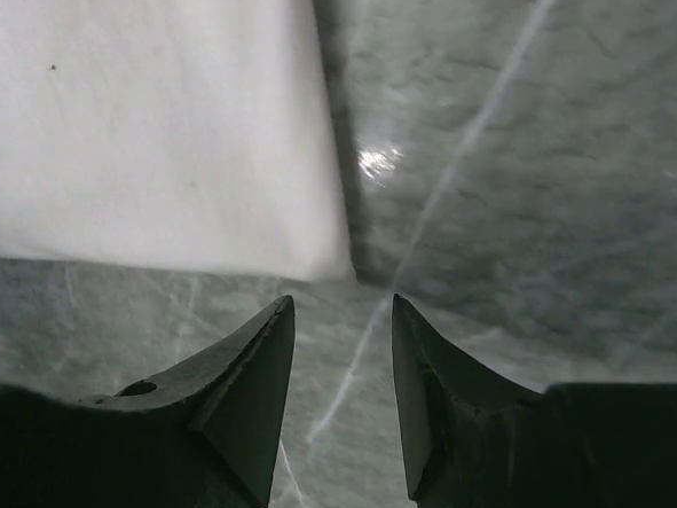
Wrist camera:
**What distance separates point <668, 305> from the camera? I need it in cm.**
Estimated at 12.3 centimetres.

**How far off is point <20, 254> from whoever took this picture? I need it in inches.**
8.3 inches.

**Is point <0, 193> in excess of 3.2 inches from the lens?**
Yes

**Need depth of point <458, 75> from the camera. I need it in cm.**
Close to 11.9 centimetres.

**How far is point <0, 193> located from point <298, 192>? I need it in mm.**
That's roughly 126 millimetres.

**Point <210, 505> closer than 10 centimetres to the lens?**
Yes

